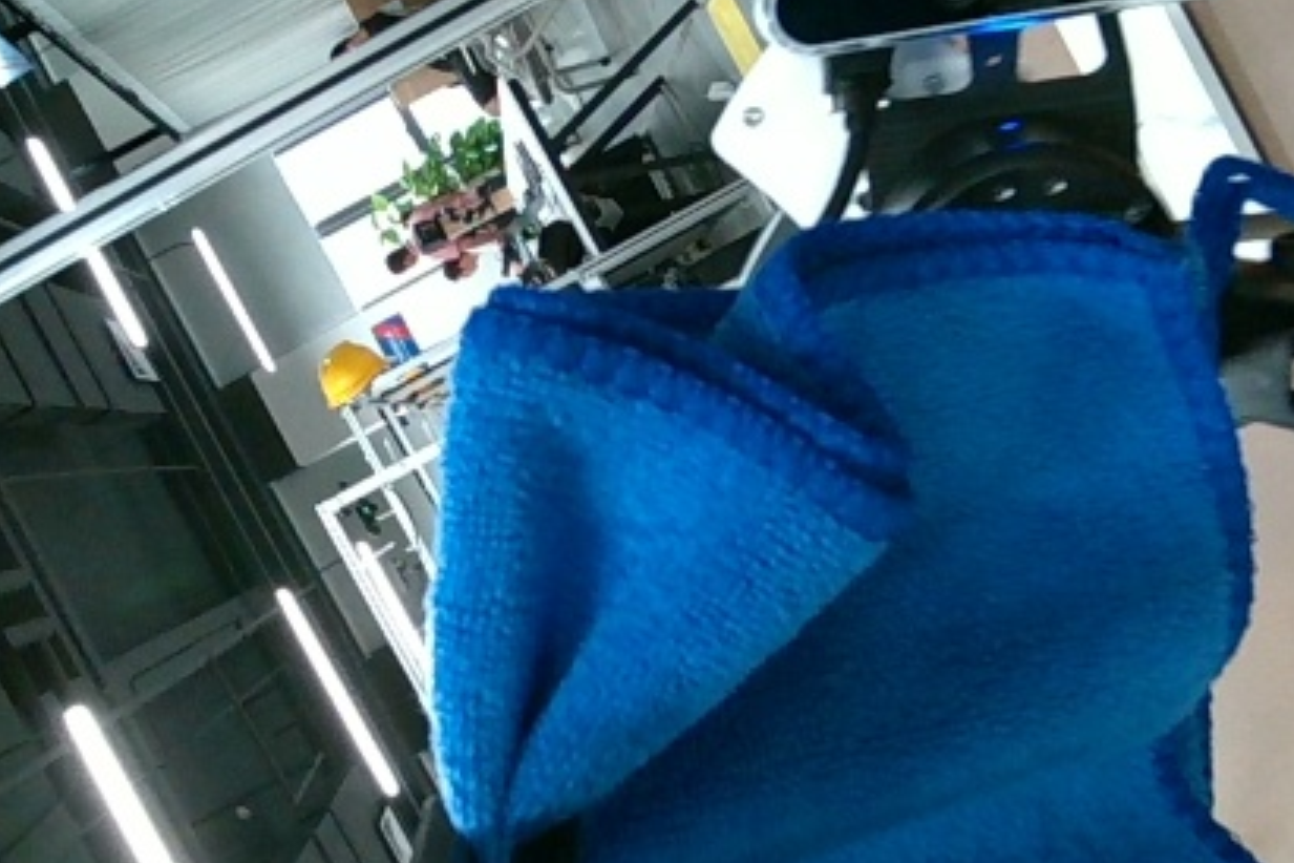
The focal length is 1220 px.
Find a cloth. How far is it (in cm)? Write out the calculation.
Location: (807, 650)
Edges: (449, 800), (1229, 654)
Size in the image = √((1229 - 449)² + (800 - 654)²) = 794 px
Actual size ≈ 10.5 cm
Depth = focal length × actual size / size in the image = 1220 × 10.5 / 794 = 16.1 cm
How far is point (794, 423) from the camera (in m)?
0.14
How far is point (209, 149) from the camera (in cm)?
132.3
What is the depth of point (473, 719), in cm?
14.3
